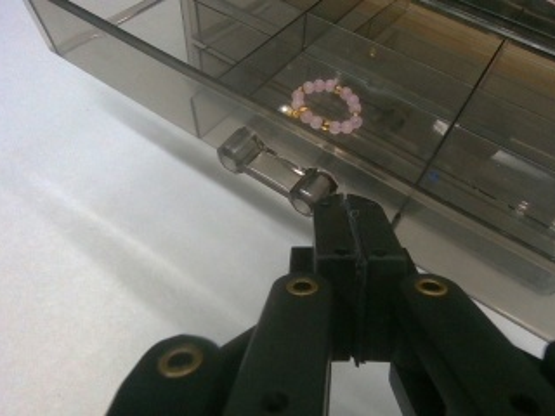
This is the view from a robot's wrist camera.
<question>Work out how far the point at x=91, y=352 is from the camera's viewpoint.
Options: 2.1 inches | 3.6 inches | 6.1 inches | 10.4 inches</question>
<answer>6.1 inches</answer>
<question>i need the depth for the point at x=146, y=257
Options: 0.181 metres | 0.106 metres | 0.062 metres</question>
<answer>0.181 metres</answer>
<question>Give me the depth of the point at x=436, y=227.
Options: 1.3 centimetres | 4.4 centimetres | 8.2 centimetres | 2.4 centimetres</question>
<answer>8.2 centimetres</answer>
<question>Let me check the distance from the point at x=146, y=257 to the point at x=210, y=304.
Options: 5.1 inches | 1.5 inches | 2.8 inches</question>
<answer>1.5 inches</answer>
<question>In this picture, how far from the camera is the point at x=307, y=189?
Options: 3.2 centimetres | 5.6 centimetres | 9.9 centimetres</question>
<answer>9.9 centimetres</answer>
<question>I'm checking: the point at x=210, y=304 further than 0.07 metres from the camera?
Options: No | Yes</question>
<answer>Yes</answer>
